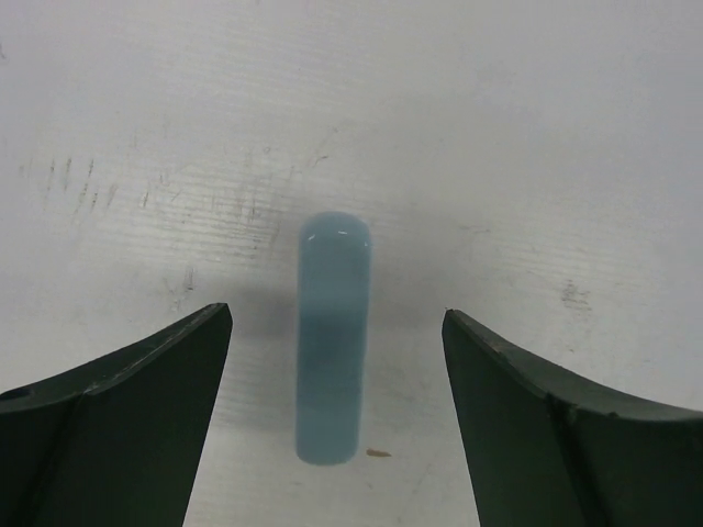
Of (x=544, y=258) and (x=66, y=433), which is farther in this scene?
(x=544, y=258)

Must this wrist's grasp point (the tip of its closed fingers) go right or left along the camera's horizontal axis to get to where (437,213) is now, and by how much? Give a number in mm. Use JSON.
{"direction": "right", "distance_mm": 48}

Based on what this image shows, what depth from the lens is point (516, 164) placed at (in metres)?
0.215

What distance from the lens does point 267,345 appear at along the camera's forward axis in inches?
8.17

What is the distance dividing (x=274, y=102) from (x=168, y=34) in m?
0.056

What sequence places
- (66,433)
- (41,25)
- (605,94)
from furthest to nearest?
(605,94) > (41,25) > (66,433)

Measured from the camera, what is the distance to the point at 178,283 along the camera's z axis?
201 mm

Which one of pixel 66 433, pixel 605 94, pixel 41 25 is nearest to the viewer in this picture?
pixel 66 433

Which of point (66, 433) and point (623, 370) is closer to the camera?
point (66, 433)

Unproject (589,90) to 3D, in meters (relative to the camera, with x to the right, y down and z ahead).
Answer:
(0.122, -0.090, 0.217)

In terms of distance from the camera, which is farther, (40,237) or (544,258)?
(544,258)

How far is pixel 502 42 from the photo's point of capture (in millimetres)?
211

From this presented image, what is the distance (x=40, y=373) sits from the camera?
19.7 cm

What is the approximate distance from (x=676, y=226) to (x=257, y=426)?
0.240m

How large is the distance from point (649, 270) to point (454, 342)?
0.522 ft

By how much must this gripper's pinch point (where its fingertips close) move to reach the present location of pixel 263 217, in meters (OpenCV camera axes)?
(-0.036, -0.041, 0.054)

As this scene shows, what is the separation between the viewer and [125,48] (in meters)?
0.192

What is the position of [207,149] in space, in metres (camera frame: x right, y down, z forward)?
(-0.066, -0.055, 0.199)

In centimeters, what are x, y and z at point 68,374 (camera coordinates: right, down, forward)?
(-5.7, 2.2, 8.7)

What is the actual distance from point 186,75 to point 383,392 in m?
0.177

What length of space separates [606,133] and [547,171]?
38 millimetres

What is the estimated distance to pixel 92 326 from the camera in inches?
7.81

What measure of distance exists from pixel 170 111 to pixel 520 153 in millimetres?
169

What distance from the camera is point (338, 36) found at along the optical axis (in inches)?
7.96

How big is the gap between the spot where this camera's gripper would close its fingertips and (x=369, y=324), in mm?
64

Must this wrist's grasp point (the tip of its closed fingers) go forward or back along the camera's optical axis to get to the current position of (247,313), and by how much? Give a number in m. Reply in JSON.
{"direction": "forward", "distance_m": 0.056}

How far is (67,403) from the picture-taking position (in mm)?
68
